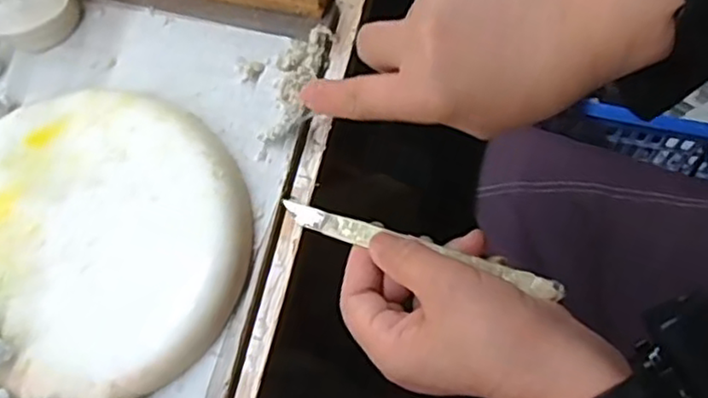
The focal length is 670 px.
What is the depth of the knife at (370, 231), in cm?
33.7
